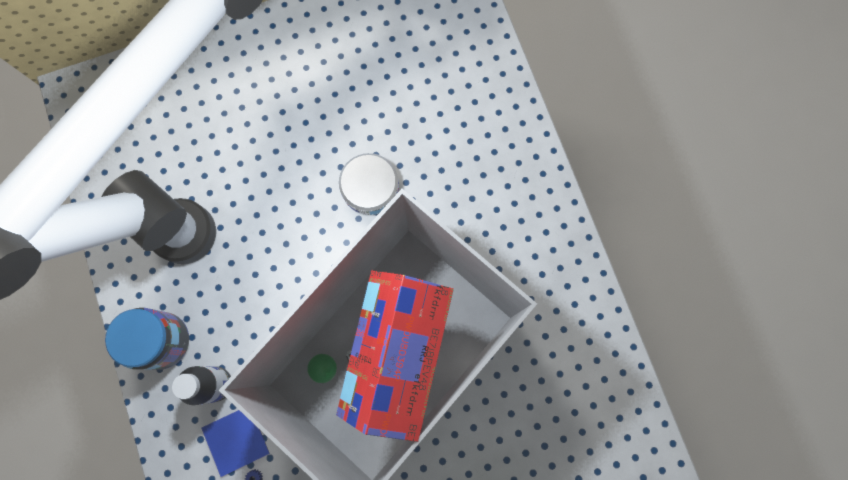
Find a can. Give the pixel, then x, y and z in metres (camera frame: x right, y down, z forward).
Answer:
(368, 183), at (-0.079, -0.080, 0.985)

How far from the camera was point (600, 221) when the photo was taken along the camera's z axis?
166.0 cm

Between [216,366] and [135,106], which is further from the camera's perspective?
[216,366]

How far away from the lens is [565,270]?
99.4 cm

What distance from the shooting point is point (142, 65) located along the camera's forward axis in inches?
29.05

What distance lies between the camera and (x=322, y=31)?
1.066 meters

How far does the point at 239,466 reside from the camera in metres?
0.947

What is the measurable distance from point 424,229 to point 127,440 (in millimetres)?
1076

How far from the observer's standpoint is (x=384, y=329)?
73.4 cm

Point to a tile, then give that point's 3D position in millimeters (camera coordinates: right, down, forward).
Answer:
[234, 442], at (-260, 278, 953)

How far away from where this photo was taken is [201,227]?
3.203ft

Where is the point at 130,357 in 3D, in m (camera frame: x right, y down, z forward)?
(-0.373, 0.149, 0.883)

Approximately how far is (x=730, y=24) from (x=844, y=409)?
96.1 cm

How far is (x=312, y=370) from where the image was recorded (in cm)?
93.4

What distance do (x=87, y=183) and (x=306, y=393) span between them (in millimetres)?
452

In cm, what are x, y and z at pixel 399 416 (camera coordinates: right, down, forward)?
(-2.6, 18.5, 72.9)

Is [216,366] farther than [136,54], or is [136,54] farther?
[216,366]

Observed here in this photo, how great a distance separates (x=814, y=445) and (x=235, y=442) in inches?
51.27

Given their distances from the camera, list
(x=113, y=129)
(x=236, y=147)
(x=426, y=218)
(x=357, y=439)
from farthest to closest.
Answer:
(x=236, y=147), (x=357, y=439), (x=426, y=218), (x=113, y=129)
